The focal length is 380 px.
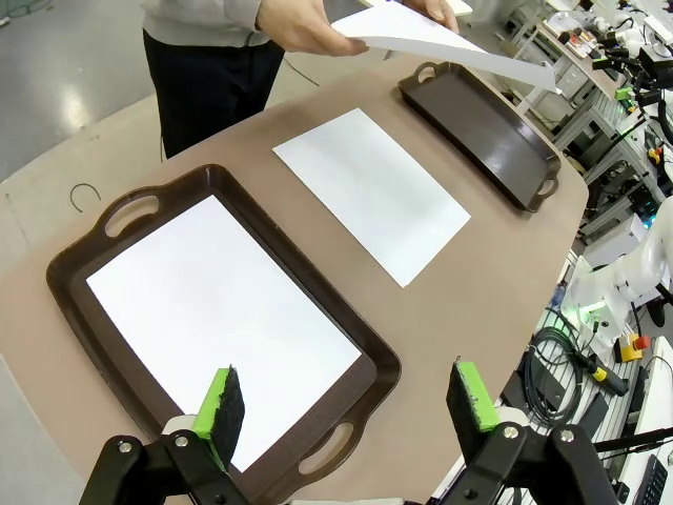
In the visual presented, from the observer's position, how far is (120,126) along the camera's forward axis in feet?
5.08

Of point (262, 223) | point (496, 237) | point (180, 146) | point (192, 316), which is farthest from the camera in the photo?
point (180, 146)

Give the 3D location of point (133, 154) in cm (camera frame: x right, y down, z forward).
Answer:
(-90.1, -44.1, 150.1)

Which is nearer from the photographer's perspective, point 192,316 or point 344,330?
point 192,316

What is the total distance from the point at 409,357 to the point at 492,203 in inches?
14.59

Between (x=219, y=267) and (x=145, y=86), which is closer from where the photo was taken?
(x=219, y=267)

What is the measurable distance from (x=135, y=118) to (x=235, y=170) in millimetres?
1433

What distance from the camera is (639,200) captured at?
5.787 ft

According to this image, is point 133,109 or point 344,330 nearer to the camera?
point 344,330

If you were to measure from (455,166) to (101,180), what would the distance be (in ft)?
4.67

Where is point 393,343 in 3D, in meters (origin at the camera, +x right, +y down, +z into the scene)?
(0.081, 0.123, 0.501)

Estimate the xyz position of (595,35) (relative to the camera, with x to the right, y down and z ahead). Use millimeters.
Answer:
(2235, -1854, 2292)

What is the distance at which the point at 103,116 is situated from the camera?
60.80 inches

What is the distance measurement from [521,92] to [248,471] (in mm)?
3564

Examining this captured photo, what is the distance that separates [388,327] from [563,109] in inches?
145.90

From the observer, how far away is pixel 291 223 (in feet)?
1.75

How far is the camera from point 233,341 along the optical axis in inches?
17.03

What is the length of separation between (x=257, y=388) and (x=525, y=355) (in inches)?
23.00

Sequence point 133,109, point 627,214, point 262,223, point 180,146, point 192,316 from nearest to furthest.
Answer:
point 192,316 < point 262,223 < point 180,146 < point 133,109 < point 627,214

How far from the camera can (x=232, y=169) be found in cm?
54.5

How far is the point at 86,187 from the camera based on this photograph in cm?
136.1

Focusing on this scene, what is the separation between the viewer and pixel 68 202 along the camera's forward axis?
1.31 metres

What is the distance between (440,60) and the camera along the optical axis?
89.5cm
